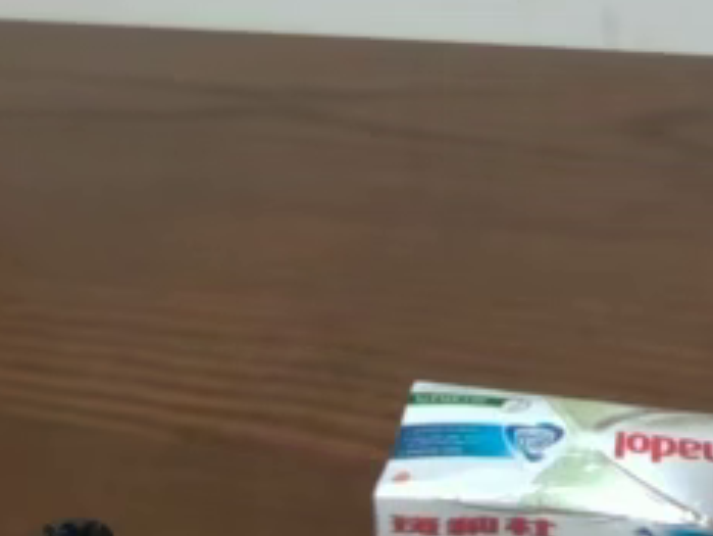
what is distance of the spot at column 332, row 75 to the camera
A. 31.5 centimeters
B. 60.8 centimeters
B
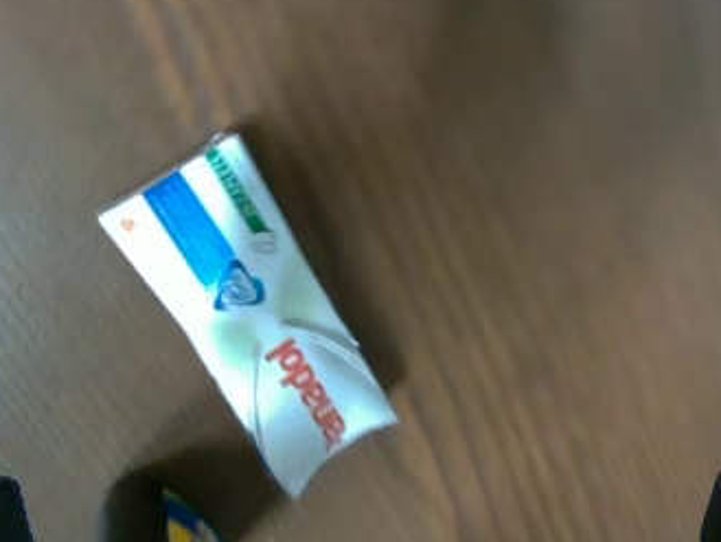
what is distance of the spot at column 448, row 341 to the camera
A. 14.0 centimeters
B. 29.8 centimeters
B
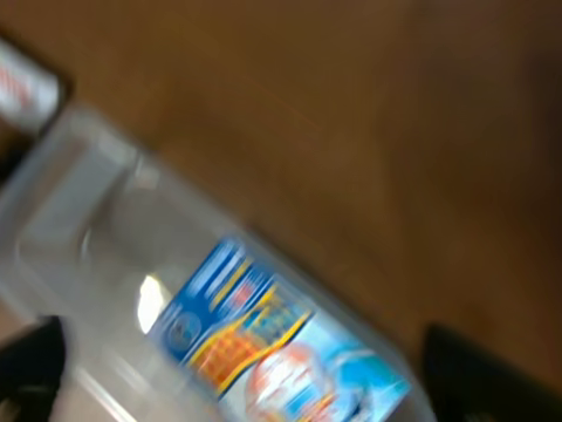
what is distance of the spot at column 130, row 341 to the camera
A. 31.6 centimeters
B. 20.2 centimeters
A
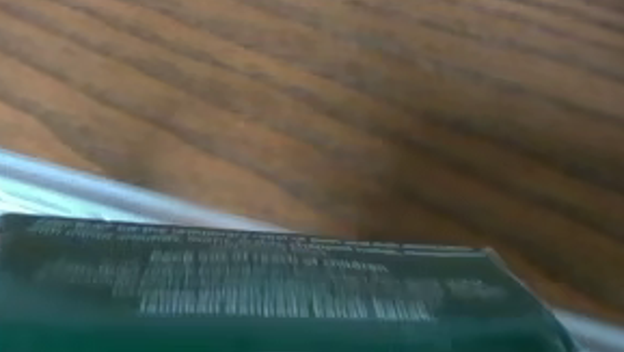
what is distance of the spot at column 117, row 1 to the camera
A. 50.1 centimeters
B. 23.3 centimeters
B
